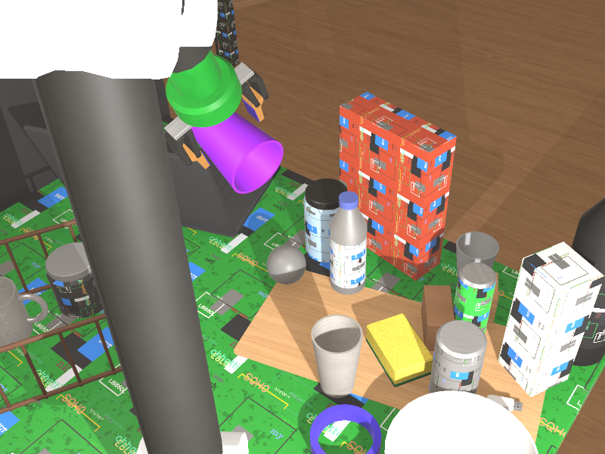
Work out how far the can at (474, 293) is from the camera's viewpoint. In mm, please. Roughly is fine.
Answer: Roughly 957 millimetres.
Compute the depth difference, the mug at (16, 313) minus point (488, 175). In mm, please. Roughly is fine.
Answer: Roughly -1740 millimetres.
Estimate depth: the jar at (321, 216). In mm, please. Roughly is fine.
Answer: Roughly 1113 millimetres.
